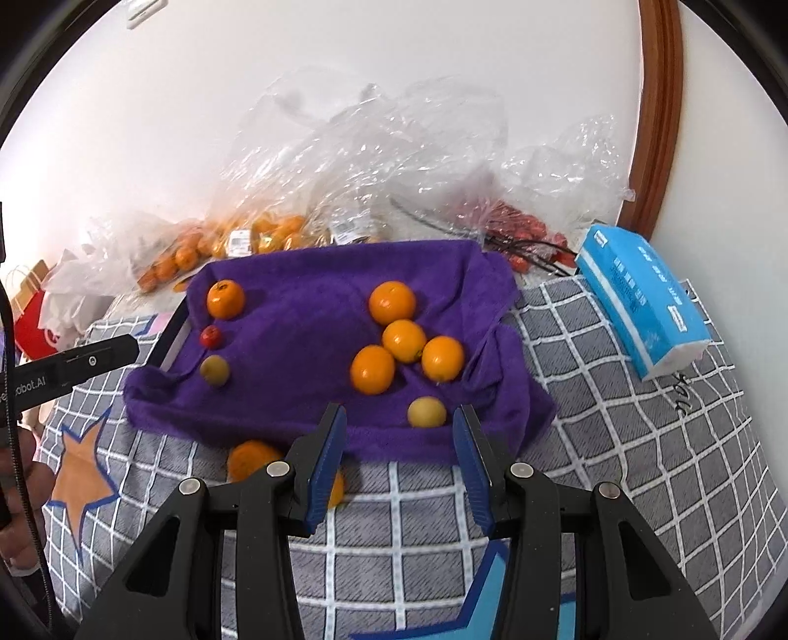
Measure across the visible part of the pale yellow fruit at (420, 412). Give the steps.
Actual span ≈ 2.6 cm
Edges: (407, 412), (446, 412)
Apparent span = 446 − 407 = 39 px
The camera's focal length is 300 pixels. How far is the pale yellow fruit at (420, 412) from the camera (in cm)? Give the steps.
Distance from the camera = focal length × actual span ÷ apparent span = 300 × 2.6 ÷ 39 = 20.0 cm
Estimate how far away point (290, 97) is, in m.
0.30
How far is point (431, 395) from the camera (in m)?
0.22
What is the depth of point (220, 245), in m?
0.38
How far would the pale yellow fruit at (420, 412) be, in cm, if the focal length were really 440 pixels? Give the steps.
Distance from the camera = focal length × actual span ÷ apparent span = 440 × 2.6 ÷ 39 = 29.3 cm
